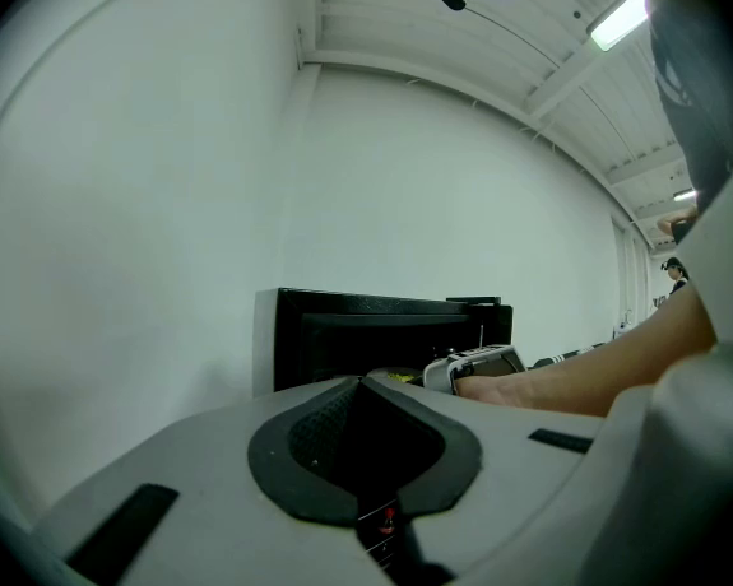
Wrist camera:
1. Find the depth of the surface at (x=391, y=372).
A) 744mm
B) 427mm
B)
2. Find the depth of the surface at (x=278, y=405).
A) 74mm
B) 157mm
A)
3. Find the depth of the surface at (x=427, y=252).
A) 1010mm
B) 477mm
A)
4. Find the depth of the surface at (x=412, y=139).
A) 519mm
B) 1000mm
B)
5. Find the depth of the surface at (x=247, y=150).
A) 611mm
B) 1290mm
A)
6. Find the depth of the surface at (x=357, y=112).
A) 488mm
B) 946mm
B)
